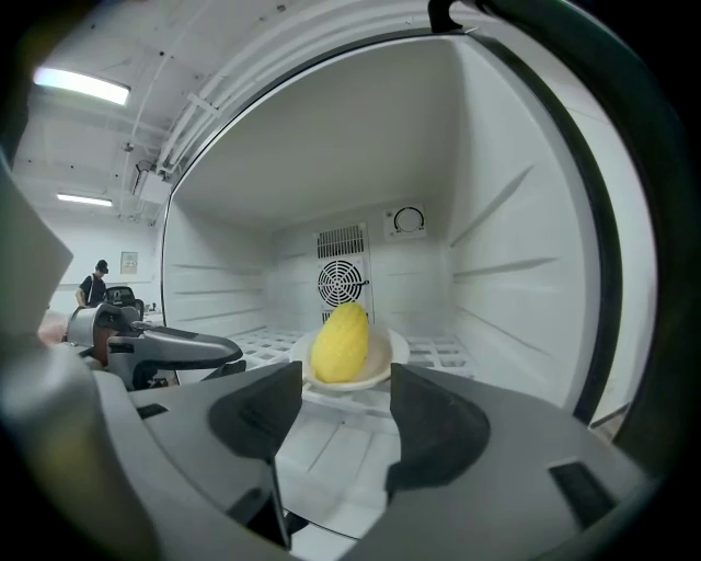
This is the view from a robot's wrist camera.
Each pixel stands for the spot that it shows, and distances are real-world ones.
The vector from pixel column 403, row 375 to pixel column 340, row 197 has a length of 24.7 centimeters.
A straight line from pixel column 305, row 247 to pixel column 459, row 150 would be 27.8 centimeters long.
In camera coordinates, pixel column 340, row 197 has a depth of 24.3 centimeters.
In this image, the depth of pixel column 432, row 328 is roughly 22.8 centimeters.
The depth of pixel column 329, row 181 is 20.0 centimeters.
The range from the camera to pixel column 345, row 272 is 27.2 centimeters.
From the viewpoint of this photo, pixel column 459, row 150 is 10.3 centimeters away.
